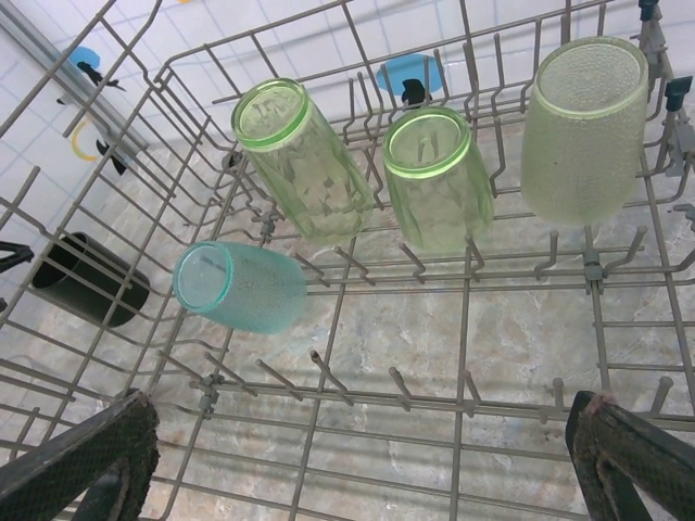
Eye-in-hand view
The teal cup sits 318 millimeters from the camera.
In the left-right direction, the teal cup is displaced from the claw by 89 millimeters left.
